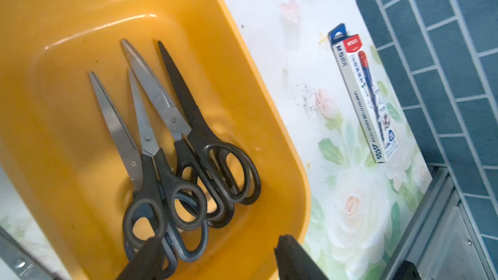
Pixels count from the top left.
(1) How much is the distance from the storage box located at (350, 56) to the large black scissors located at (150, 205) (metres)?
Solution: About 0.312 m.
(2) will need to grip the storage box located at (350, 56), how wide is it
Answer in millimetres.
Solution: About 45 mm.
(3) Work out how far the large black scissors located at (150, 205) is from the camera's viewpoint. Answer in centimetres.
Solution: About 16.0 cm.
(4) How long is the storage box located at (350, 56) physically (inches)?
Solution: About 8.0 in.
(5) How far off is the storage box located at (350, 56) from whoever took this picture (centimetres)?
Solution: About 30.4 cm.
